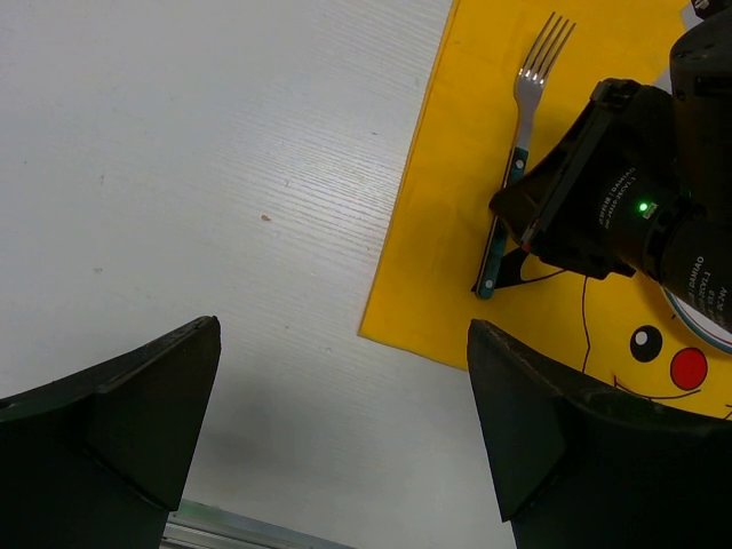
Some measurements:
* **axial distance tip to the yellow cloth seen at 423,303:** 11.6 cm
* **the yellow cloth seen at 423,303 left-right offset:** 5.4 cm right
